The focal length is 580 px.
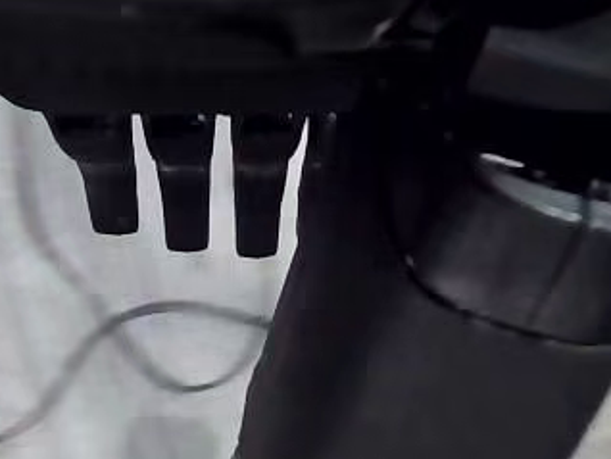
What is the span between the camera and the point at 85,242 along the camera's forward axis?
642 mm

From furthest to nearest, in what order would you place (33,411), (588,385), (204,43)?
(33,411)
(588,385)
(204,43)

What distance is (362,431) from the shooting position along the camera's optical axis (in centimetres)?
9.2

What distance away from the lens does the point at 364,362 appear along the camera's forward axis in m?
0.087

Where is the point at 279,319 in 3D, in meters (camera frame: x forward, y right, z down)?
(0.103, -0.004, 0.016)

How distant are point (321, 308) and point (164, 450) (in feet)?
2.065

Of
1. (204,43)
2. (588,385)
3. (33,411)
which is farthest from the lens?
(33,411)

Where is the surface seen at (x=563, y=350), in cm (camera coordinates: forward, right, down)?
(8.9, 3.9, 1.8)

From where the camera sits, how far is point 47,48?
0.066m

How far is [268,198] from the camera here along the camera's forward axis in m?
0.125

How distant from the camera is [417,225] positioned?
0.079 metres

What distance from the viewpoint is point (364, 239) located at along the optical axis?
0.277 feet

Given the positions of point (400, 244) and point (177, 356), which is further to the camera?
point (177, 356)

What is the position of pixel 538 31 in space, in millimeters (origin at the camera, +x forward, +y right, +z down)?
(64, 24, -20)

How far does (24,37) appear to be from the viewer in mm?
64

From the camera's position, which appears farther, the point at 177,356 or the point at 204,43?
the point at 177,356

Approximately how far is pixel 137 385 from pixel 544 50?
649 millimetres

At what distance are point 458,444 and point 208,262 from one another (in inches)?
23.72

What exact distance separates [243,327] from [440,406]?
0.612m

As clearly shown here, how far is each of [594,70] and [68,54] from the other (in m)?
0.058

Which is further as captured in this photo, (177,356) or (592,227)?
(177,356)

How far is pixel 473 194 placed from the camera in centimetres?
7.5
